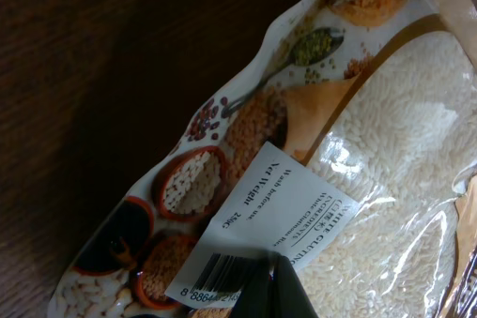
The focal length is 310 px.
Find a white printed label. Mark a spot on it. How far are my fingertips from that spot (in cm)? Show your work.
Where the fingertips would meet: at (271, 273), depth ≈ 9.5 cm
White printed label: at (285, 212), depth ≈ 8.9 cm
Ahead = object depth - fingertip depth = 8.9 - 9.5 = -0.6 cm
Right of the fingertips ≈ 0.4 cm
Down from the fingertips ≈ -2.0 cm
Straight-line distance = sqrt(ahead^2 + right^2 + down^2) = sqrt((-0.6)^2 + 0.4^2 + (-2.0)^2) = 2.1 cm
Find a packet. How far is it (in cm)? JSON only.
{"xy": [356, 156], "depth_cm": 9.4}
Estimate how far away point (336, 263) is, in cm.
11.0
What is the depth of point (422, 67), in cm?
10.0
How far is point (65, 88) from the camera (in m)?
0.069
